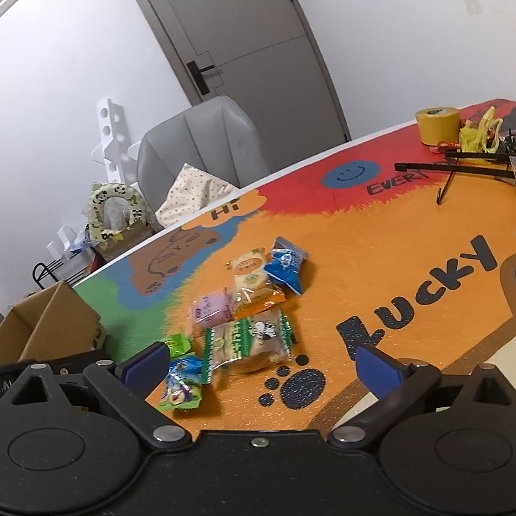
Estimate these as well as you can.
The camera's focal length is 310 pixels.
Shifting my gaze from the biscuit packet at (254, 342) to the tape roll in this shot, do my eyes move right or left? Right.
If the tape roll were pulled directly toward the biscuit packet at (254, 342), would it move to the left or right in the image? Left.
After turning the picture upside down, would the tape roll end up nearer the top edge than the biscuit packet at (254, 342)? No.
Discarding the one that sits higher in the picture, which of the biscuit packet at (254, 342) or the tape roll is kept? The biscuit packet.
